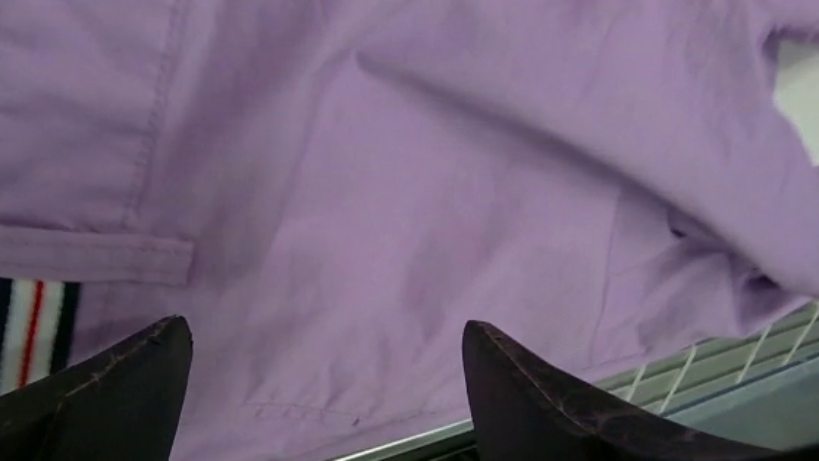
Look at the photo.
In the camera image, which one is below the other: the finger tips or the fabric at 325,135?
the finger tips

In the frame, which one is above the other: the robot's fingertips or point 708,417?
the robot's fingertips

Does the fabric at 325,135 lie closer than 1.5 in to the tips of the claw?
no

